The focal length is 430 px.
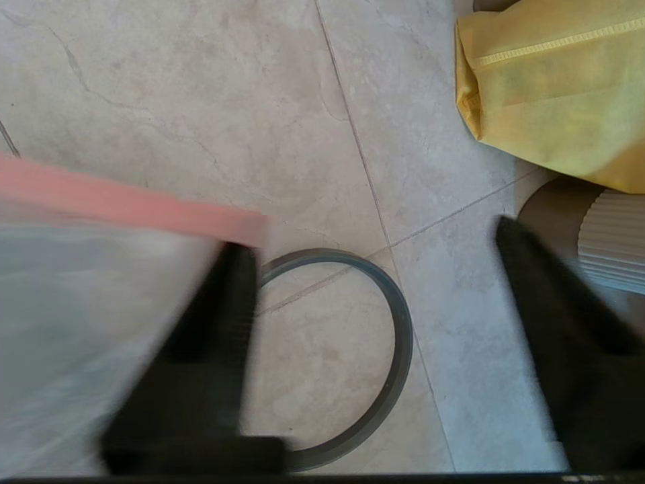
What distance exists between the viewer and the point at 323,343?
1.670 ft

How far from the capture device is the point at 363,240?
51.5 cm

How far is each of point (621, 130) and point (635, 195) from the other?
98mm

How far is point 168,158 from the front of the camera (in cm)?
40.7

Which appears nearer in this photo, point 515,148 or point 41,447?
point 41,447

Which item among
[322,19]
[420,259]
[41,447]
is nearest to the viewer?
[41,447]

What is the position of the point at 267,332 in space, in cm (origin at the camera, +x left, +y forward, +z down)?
(6.0, 47.7, 9.9)

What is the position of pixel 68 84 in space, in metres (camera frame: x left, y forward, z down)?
(0.207, 0.365, -0.129)

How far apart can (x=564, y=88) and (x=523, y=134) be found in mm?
74

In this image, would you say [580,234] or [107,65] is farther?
[580,234]

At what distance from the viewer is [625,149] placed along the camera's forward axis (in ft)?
1.50

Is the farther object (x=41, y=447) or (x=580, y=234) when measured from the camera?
(x=580, y=234)

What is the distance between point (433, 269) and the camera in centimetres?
56.5

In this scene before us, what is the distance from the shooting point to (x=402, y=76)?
50.5 cm

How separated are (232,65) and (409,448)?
525 mm

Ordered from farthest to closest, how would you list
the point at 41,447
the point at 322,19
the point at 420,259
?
the point at 420,259 → the point at 322,19 → the point at 41,447

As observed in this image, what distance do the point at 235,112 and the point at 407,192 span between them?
0.743 ft

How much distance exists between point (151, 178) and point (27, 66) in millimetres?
121

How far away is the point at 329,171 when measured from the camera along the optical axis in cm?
48.3

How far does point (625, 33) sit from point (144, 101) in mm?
439

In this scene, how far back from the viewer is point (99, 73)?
0.37 metres

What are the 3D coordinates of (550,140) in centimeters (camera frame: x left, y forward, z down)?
(-27.2, 49.9, -12.1)

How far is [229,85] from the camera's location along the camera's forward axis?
16.54 inches
